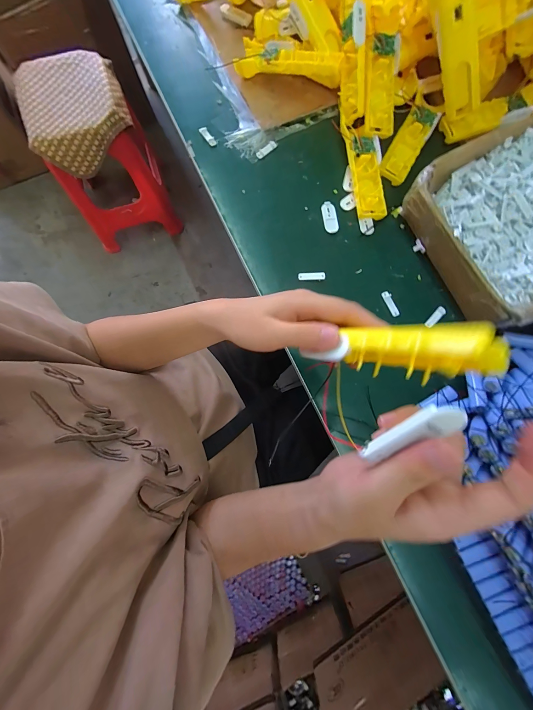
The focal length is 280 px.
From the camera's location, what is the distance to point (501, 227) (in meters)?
0.354

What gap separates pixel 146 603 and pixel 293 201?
49.3cm

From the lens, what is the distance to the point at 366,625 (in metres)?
0.720

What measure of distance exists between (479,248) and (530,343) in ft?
0.454

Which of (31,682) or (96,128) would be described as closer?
(31,682)

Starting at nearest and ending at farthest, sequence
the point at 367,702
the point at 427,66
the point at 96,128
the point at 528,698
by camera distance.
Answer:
the point at 528,698 → the point at 427,66 → the point at 367,702 → the point at 96,128

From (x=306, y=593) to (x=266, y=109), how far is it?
126.7 centimetres

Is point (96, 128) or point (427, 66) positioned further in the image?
point (96, 128)

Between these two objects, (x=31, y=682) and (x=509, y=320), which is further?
(x=509, y=320)

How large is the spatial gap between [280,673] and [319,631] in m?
0.143

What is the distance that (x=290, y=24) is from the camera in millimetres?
440

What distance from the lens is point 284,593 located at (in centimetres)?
90.8

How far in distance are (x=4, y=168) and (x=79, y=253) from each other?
1.441ft

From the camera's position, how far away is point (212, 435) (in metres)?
0.392

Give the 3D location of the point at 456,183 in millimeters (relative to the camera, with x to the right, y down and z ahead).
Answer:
(247, -223, 364)

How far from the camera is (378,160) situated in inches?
16.50

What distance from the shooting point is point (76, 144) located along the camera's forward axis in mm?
796

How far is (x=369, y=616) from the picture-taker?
2.453 ft

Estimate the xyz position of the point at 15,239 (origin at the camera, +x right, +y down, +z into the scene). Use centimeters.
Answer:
(-107.2, -49.5, 119.4)

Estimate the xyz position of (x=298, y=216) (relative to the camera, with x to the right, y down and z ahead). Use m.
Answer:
(0.048, -0.210, 0.425)

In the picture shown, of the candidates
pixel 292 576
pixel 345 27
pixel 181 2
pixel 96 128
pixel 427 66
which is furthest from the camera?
pixel 292 576

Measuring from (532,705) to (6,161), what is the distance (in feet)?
6.539

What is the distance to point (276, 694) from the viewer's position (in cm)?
71.5
